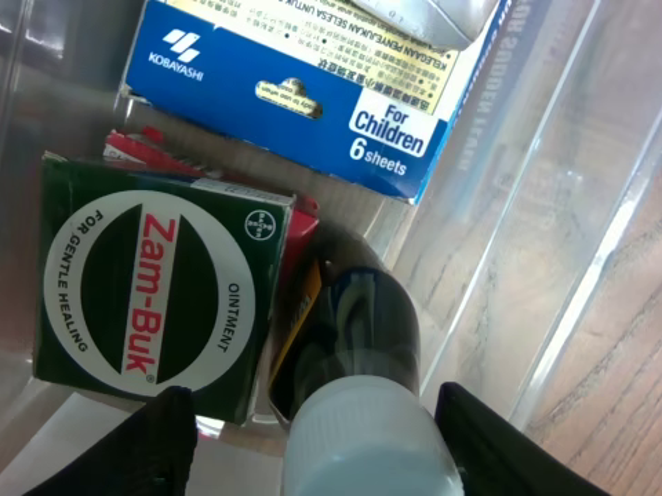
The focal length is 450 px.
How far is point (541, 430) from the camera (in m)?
0.207
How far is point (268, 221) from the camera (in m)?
0.109
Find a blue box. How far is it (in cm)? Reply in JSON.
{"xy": [265, 84], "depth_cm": 13.6}
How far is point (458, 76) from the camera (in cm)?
14.3
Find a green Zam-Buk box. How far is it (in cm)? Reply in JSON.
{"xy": [160, 254], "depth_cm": 11.1}
